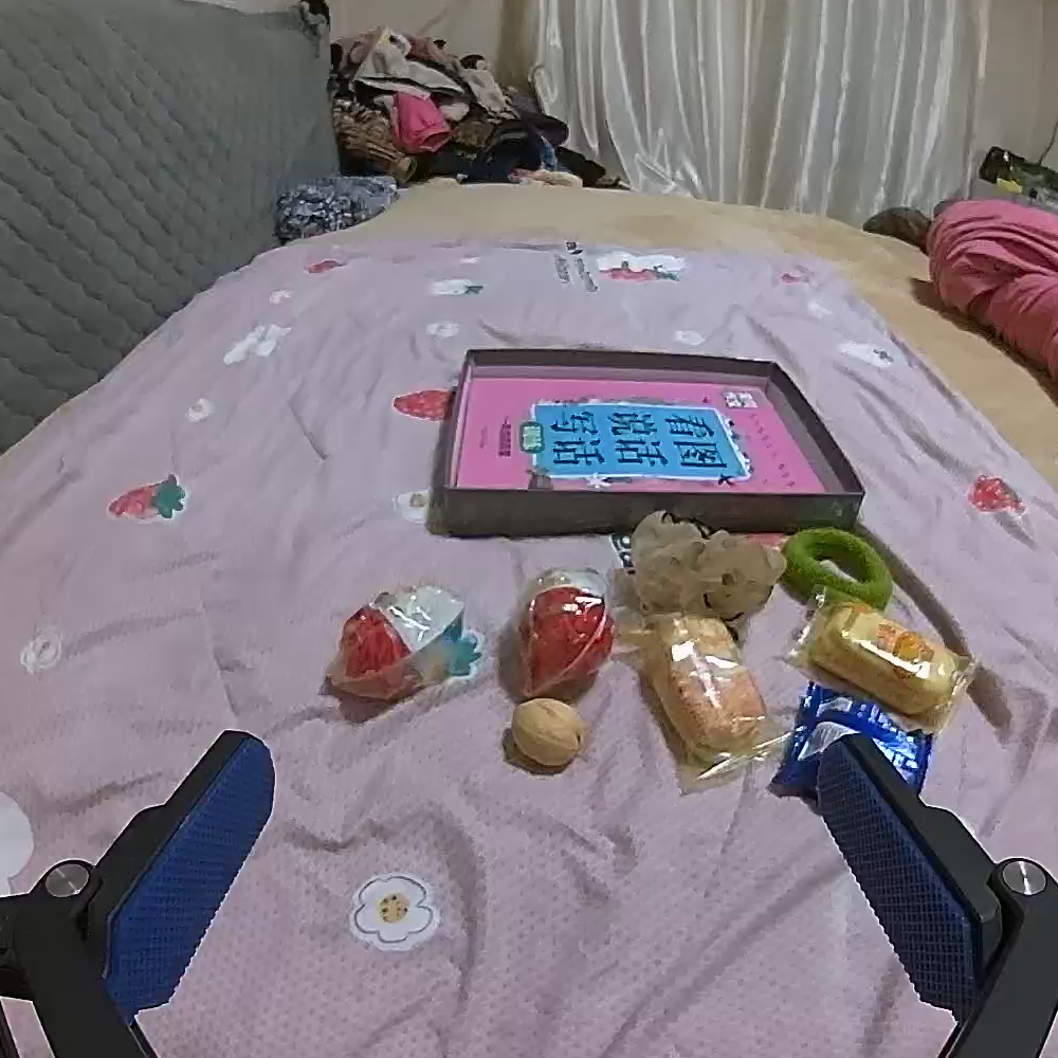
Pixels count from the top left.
The estimated depth of the lilac strawberry-print blanket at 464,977 from the camera is 210 millimeters.
Width-wise, the small tan ball at 547,728 comes in at 33 millimeters.
Measured in 3D, the distance from the small tan ball at 547,728 to the lilac strawberry-print blanket at 464,977 is 119 millimeters.
The purple-rimmed box lies at roughly 527 millimeters from the camera.
Seen from the camera, the small tan ball at 547,728 lies at a depth of 290 millimeters.
